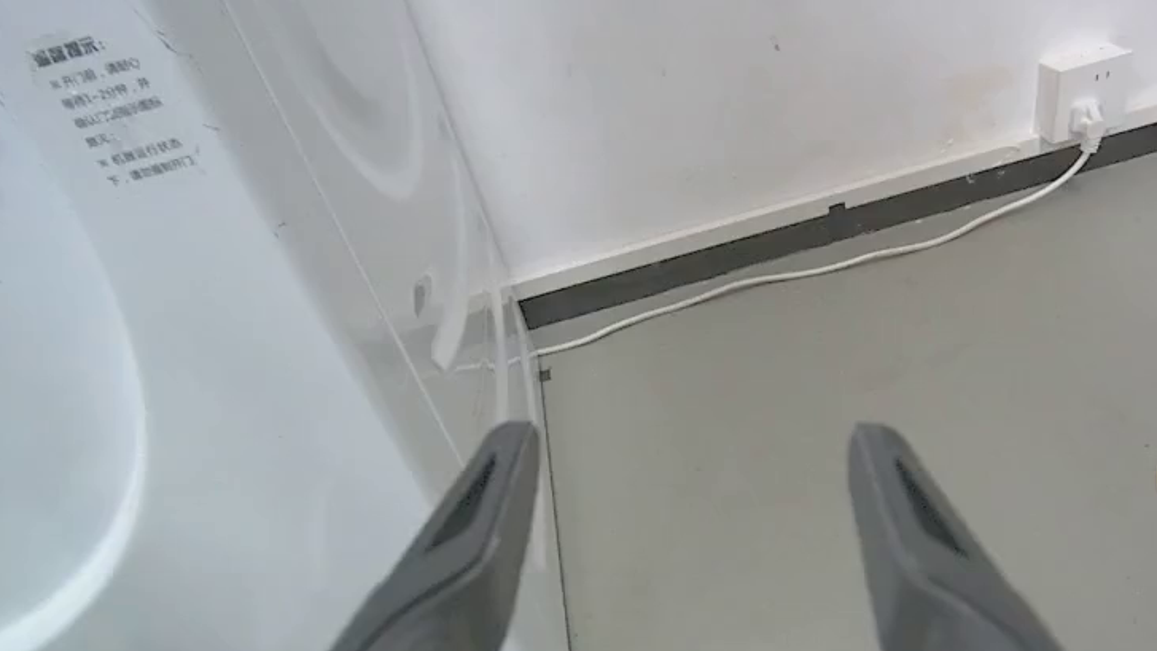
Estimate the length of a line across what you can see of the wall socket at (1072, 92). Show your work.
Real size ≈ 10.0 cm
Edge pixels: (1038, 92), (1125, 92)
Size in the image = 1125 − 1038 = 87 px
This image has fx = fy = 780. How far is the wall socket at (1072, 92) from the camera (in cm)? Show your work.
Depth = focal length × real size ÷ size in the image = 780 × 10.0 ÷ 87 = 89.7 cm
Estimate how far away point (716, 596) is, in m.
0.63
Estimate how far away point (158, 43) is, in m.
0.24
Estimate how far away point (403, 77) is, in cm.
58.2
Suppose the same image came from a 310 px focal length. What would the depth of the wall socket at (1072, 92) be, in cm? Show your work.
Depth = focal length × real size ÷ size in the image = 310 × 10.0 ÷ 87 = 35.6 cm
